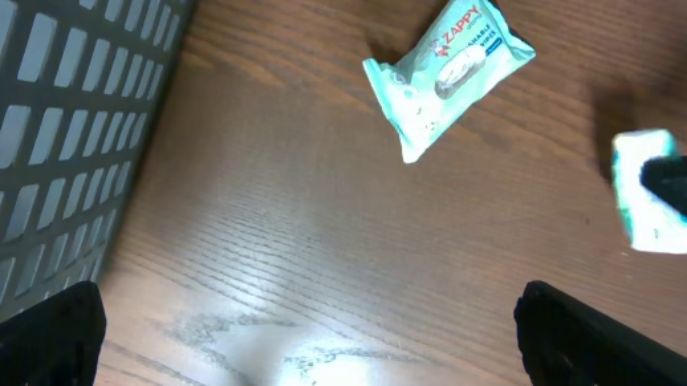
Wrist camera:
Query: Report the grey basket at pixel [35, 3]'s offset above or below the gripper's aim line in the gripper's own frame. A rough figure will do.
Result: up 5 cm
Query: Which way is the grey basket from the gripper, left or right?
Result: left
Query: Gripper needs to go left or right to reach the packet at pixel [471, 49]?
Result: right
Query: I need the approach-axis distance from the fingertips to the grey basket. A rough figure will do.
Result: 10 cm
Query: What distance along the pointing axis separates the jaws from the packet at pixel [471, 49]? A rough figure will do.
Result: 23 cm
